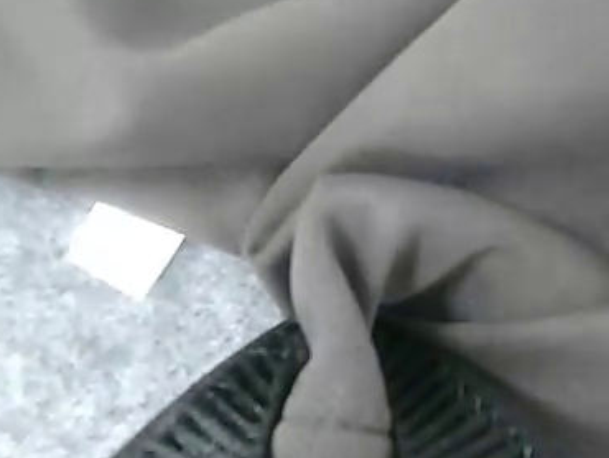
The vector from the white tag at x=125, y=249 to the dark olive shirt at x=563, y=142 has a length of 7.3 cm.
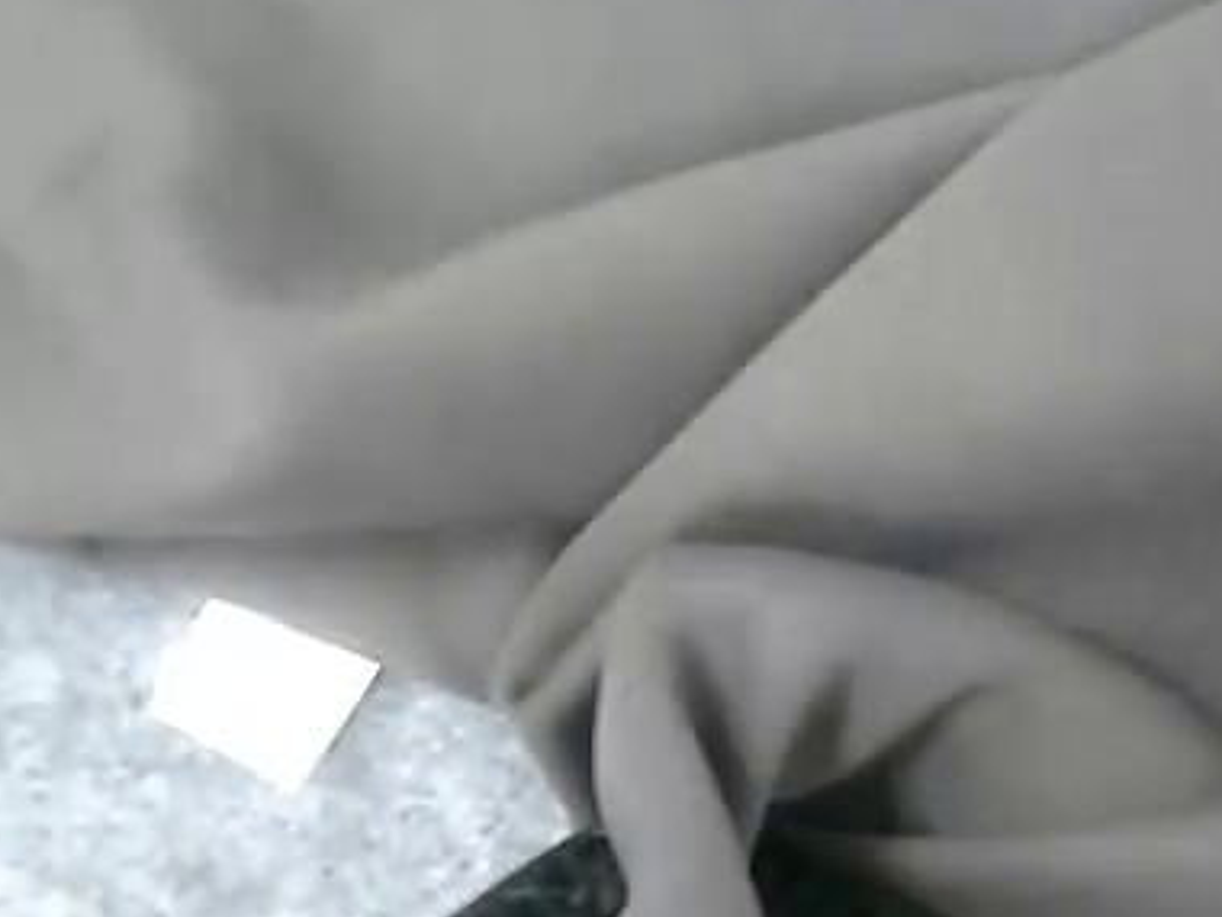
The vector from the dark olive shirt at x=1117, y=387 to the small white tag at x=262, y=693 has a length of 7.9 cm.
